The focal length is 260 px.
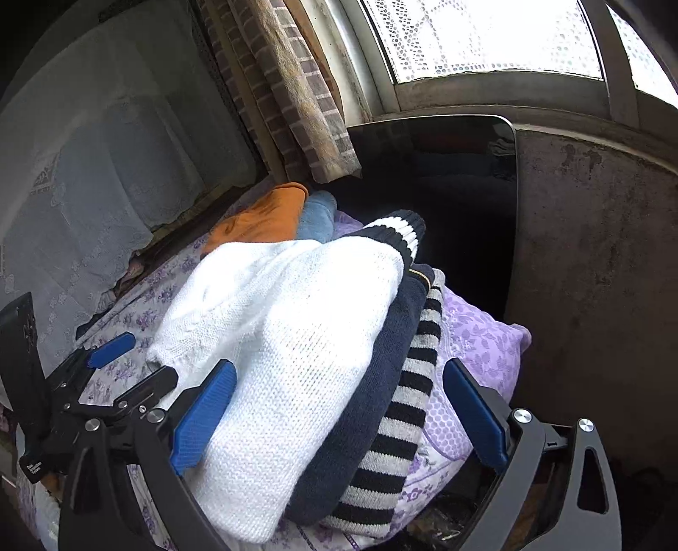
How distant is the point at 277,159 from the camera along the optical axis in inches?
21.79

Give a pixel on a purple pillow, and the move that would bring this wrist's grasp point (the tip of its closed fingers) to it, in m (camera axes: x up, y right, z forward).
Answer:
(479, 339), offset (-0.015, 0.140, 0.108)

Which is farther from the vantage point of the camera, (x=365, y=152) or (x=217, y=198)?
(x=217, y=198)

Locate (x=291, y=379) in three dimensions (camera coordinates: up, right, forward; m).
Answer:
(-0.035, -0.019, 0.096)

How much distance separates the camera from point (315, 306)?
0.124 meters

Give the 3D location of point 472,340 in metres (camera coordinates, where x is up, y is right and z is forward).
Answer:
(-0.053, 0.133, 0.238)

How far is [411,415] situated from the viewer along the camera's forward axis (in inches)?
7.18

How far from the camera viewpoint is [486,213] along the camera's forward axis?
399mm

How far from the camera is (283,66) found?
1.085 ft

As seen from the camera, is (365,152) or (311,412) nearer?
(311,412)

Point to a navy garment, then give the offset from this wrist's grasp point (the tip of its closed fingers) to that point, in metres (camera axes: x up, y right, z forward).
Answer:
(381, 381), offset (-0.027, 0.026, 0.041)

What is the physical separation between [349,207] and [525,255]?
1.288 feet

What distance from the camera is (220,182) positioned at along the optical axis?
0.793 meters

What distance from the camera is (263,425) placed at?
3.33 inches

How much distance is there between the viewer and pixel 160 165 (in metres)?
0.641

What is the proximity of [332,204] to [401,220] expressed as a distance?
31.1 cm

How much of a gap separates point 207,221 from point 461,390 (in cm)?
93.1

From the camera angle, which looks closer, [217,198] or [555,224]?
[555,224]

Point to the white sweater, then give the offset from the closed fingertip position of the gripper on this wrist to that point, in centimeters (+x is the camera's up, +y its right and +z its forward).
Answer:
[289, 330], offset (1.9, -2.4, -1.9)

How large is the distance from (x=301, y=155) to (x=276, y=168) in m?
0.079
